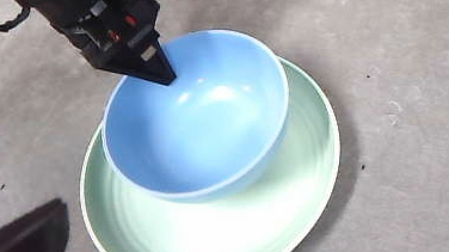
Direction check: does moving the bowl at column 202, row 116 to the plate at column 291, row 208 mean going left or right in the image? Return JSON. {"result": "right"}
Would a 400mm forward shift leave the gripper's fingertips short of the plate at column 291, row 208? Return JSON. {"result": false}
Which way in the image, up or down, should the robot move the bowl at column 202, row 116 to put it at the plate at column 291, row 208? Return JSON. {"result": "down"}
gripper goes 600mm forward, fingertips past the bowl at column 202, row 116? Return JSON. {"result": true}
